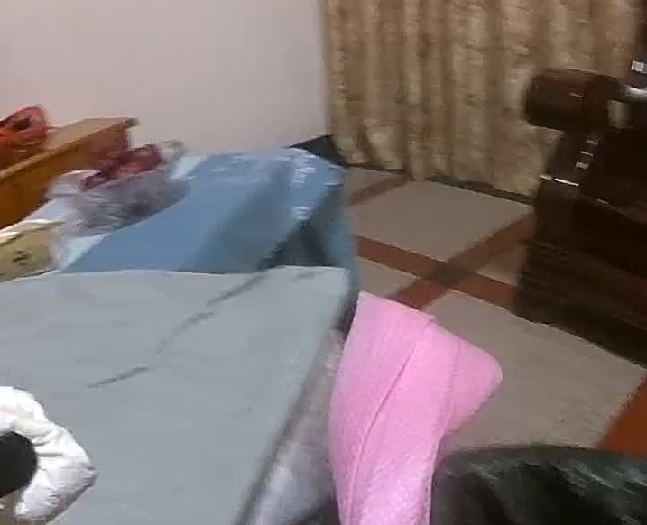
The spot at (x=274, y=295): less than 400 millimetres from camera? No
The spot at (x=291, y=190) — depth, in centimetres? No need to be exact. ~110 centimetres
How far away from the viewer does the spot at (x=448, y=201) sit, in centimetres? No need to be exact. ~219 centimetres
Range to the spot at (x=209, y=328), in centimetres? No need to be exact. ~54 centimetres
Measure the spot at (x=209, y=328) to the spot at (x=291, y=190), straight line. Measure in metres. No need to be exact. ~0.60 metres
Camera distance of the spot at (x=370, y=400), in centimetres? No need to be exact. ~12 centimetres
